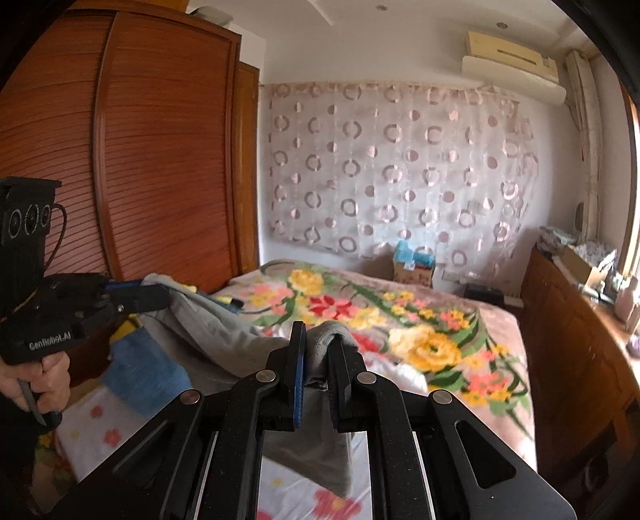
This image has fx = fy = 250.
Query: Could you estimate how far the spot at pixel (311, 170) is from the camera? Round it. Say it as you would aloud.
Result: Six feet
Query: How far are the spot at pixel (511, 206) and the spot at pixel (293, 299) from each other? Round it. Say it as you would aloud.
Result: Six feet
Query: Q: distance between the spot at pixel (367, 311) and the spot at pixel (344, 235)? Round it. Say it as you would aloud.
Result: Three feet
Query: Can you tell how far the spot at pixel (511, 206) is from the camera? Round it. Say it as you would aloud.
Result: Four feet
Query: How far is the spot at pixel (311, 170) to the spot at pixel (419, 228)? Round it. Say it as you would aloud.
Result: Three feet
